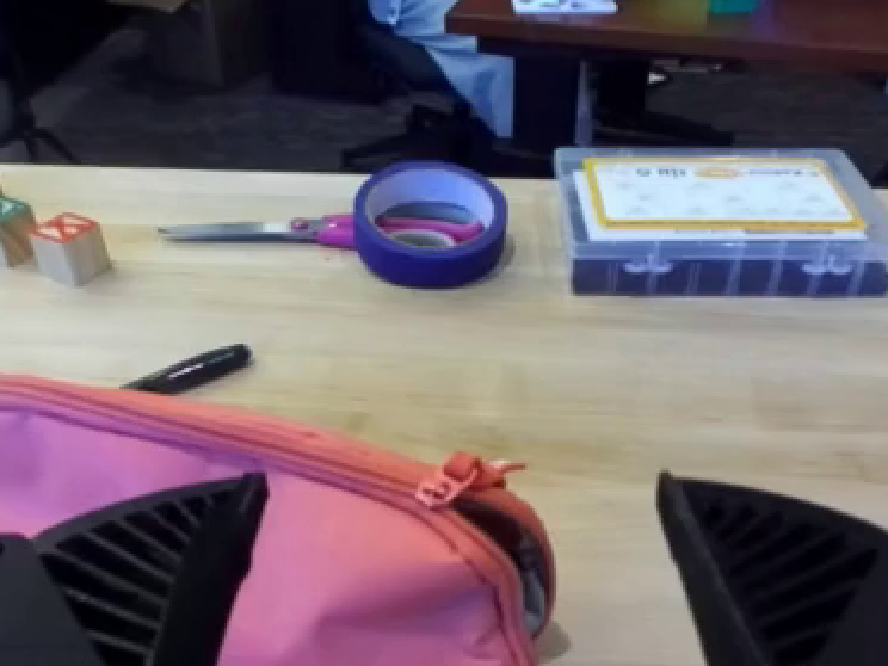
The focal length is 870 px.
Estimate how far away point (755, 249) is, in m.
0.498
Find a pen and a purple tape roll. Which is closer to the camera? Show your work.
Pen: at (187, 375), depth ≈ 45.0 cm
Purple tape roll: at (414, 266), depth ≈ 51.2 cm
Depths: 45.0 < 51.2
Closer to the camera: pen
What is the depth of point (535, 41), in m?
1.368
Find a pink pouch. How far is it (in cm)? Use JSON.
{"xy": [399, 588], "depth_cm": 27.2}
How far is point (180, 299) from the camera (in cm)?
51.5
